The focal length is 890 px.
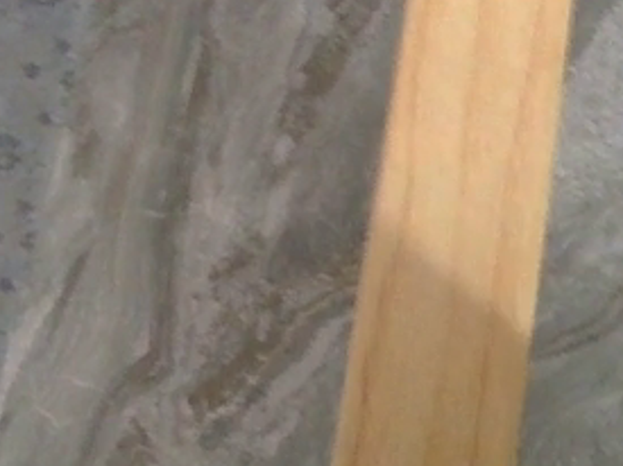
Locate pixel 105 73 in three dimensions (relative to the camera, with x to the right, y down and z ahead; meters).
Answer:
(-0.133, -0.104, 0.583)

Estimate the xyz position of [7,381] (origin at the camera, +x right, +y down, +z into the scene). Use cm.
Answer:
(-19.0, 9.3, 56.9)

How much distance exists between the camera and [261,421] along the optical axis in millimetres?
445

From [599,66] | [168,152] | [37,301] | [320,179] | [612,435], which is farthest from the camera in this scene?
[37,301]

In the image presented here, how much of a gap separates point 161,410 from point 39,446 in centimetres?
10.1

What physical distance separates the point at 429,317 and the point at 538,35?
0.089 ft

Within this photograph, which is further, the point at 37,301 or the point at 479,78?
the point at 37,301

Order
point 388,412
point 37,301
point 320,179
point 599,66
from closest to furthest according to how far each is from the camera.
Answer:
point 388,412 < point 599,66 < point 320,179 < point 37,301

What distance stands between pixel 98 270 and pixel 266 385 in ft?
0.497

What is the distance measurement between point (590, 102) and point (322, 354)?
0.562ft

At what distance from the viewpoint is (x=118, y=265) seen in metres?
0.534

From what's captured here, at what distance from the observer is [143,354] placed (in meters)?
0.505

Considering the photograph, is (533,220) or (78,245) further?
(78,245)

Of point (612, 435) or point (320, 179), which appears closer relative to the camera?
point (612, 435)

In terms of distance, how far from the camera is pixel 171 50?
1.809 ft

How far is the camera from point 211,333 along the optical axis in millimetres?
478

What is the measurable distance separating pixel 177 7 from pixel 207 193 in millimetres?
131

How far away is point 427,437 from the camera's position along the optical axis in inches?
2.85

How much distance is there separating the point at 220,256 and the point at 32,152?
0.196 meters

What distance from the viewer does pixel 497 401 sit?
0.072 metres

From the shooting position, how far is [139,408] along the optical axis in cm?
49.8

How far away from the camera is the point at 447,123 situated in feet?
0.254

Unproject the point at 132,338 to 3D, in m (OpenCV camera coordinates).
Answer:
(-0.101, 0.060, 0.513)
